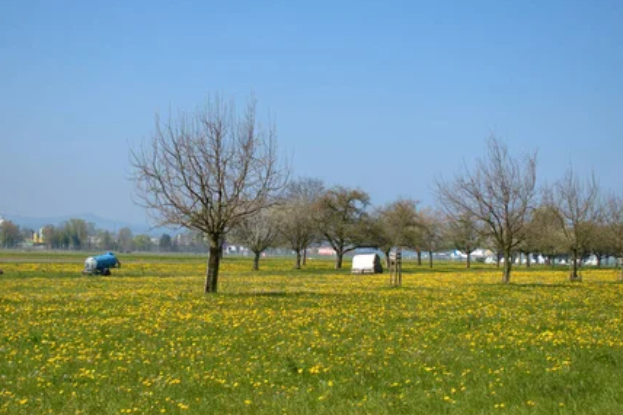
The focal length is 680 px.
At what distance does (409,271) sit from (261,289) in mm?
43256

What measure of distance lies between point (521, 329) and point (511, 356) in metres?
4.30

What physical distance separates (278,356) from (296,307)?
34.2 ft

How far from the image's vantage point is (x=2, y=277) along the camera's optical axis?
147 ft

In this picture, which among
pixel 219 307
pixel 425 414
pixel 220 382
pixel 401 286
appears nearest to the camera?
pixel 425 414

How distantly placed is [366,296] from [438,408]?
21.1 m

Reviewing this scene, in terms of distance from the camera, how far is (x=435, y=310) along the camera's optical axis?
23.3 meters

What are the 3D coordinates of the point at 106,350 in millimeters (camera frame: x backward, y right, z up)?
(-14572, -4450, -3105)

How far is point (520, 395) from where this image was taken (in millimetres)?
10377

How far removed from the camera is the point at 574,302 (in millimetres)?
27056

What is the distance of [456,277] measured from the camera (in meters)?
57.1

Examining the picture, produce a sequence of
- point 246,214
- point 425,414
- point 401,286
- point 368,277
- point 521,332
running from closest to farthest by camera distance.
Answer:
1. point 425,414
2. point 521,332
3. point 246,214
4. point 401,286
5. point 368,277

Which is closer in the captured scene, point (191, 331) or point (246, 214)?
point (191, 331)

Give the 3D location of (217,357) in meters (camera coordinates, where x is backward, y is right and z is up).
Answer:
(-13.55, -1.89, -3.02)

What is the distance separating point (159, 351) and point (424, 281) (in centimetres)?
3628

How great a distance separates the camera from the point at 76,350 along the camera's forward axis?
47.5ft

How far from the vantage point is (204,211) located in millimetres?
32844

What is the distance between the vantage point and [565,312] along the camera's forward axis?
22.7 m

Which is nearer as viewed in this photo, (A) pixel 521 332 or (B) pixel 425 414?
(B) pixel 425 414

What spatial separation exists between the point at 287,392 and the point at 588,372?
555 cm

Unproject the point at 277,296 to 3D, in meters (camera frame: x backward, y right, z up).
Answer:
(-30.13, -1.53, -3.96)

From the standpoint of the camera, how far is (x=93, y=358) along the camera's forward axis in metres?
13.4

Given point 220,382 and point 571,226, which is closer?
point 220,382
